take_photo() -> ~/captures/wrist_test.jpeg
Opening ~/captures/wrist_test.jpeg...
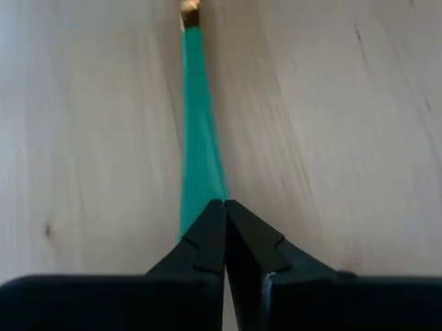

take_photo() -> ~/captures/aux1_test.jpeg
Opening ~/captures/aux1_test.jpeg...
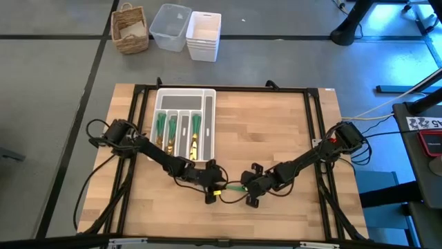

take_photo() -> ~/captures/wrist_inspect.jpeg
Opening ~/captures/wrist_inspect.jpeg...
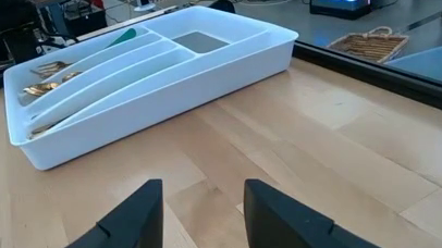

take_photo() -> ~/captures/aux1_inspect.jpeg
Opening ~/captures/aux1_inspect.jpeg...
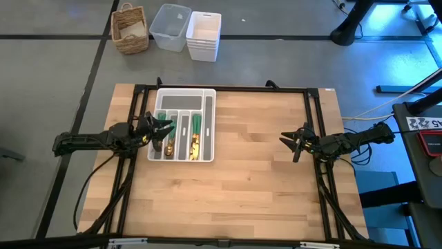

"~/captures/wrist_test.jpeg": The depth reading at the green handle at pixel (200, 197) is 118 mm.
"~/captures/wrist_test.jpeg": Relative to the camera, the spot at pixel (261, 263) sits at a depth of 65 mm.
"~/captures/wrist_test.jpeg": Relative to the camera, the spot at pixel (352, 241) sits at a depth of 115 mm.
